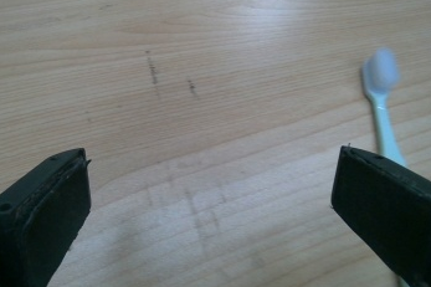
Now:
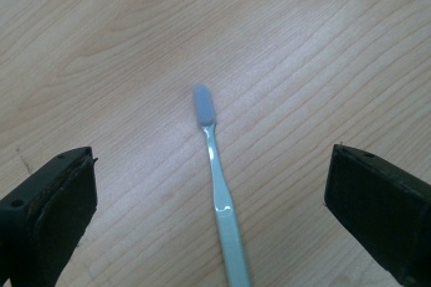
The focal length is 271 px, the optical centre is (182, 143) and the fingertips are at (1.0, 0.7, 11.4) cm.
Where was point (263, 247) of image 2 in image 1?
out of view
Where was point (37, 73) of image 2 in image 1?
[195, 3]
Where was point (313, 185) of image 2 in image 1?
out of view
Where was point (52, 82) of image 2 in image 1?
[208, 14]
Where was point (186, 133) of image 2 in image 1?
[350, 96]
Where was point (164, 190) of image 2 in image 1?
[315, 141]
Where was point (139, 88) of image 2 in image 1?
[301, 46]
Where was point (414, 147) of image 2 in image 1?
out of view
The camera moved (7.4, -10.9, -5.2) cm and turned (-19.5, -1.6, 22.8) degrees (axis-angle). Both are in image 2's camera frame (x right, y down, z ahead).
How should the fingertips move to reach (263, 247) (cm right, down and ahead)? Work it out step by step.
Match in image 1: out of view, so can't triangulate
Estimated depth ≈ 16.9 cm
Right of the camera = (x − centre x) × depth / focal length = (263 − 182) × 16.9 / 271 = 5.1 cm
Down from the camera = (y − centre y) × depth / focal length = (247 − 143) × 16.9 / 271 = 6.5 cm
Offset = (right, down, depth) − fingertips = (5.1, 6.5, 16.9) − (1.0, 0.7, 11.4) = (4.1, 5.8, 5.5) cm
Would the fingertips close on that exact spot? no
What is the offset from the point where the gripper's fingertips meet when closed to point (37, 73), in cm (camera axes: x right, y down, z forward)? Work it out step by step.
Match in image 1: (195, 3)
Lens distortion: small
Without the rotation = (195, 3) rotated by (19.5, 1.6, -22.8) degrees = (114, -136)
Parallax in y = -136 − 73 = -209 px
Pixels from centre = -136 − 143 = -279 px
Depth = (focal length × move down − pixels from centre × move ahead) / parallax = (271 × (-10.9) − (-279) × (-5.2)) / (-209) = (-2953.9 − 1450.8) / (-209) = -4404.7 / (-209) = 21.1 cm
Right of the camera = (x − centre x) × depth / focal length = (37 − 182) × 21.1 / 271 = -11.3 cm
Down from the camera = (y − centre y) × depth / focal length = (73 − 143) × 21.1 / 271 = -5.5 cm
Offset = (right, down, depth) − fingertips = (-11.3, -5.5, 21.1) − (1.0, 0.7, 11.4) = (-12.3, -6.2, 9.7) cm
Would the fingertips close on that exact spot? no
